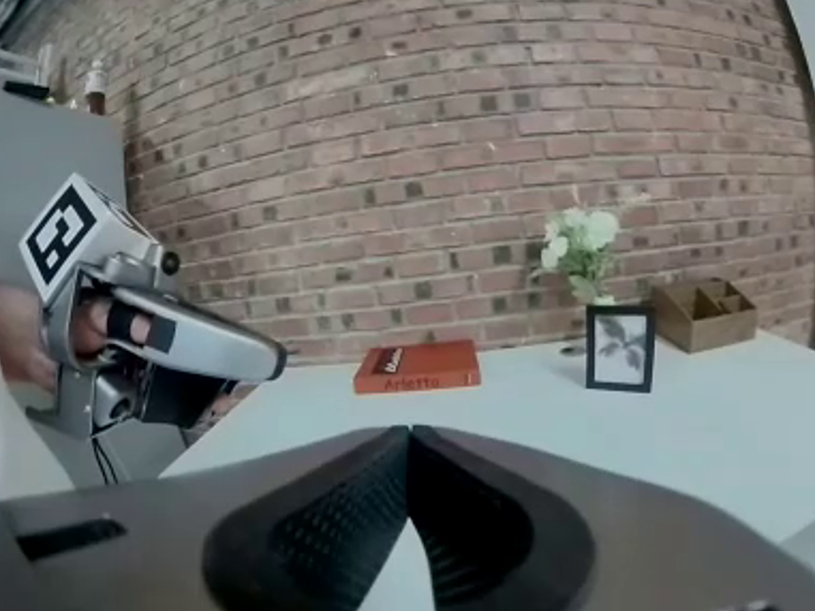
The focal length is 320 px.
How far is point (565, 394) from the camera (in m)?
0.516
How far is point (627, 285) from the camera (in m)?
0.716
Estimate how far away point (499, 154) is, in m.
0.699
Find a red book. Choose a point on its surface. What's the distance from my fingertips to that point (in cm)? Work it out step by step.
Where the fingertips would meet: at (396, 427), depth ≈ 10.7 cm
Red book: at (418, 364), depth ≈ 66.2 cm
Ahead = object depth - fingertip depth = 66.2 - 10.7 = 55.5 cm
Right of the fingertips ≈ 1.1 cm
Down from the fingertips ≈ 13.3 cm
Total distance = sqrt(ahead^2 + right^2 + down^2) = sqrt(55.5^2 + 1.1^2 + 13.3^2) = 57.1 cm
